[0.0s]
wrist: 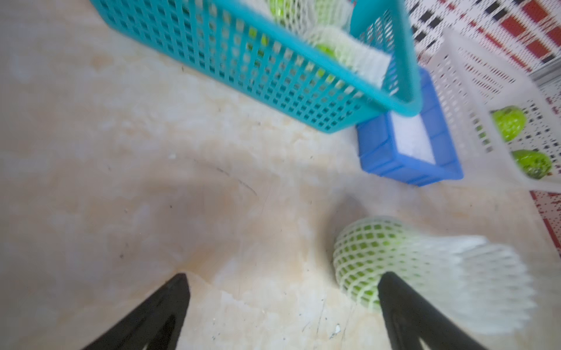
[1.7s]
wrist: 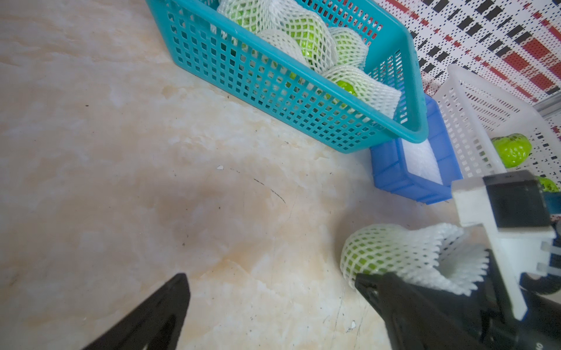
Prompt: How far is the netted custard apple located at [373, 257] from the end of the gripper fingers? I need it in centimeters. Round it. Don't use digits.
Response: Thirteen centimetres

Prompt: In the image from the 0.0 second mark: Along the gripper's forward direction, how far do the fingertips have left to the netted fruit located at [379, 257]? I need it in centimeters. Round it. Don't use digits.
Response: Five centimetres

